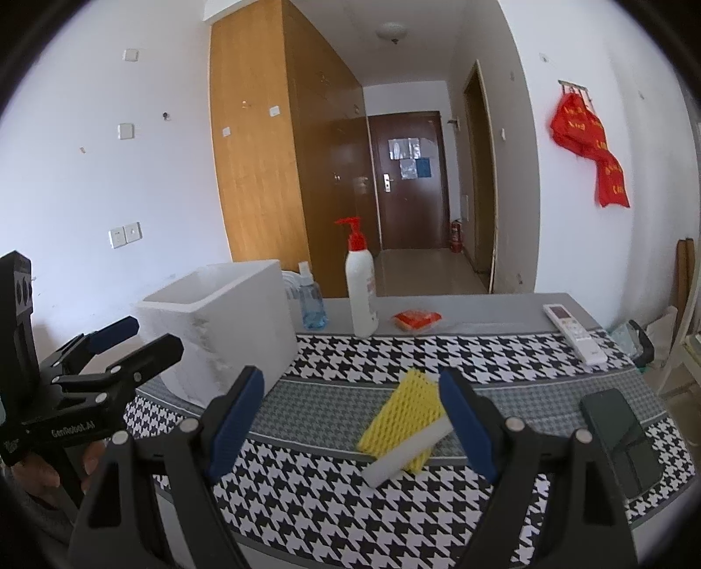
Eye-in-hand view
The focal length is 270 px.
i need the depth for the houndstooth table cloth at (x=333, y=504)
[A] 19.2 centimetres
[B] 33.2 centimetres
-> A
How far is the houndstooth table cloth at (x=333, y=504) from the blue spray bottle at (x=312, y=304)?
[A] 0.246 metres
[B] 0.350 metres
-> B
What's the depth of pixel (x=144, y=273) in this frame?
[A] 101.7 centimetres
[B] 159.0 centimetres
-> A
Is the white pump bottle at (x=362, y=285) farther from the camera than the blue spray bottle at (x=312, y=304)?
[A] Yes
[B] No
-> B
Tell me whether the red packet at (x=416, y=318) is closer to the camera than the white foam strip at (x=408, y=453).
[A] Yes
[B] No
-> B
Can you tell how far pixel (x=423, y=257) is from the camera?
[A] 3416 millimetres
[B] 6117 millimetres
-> A
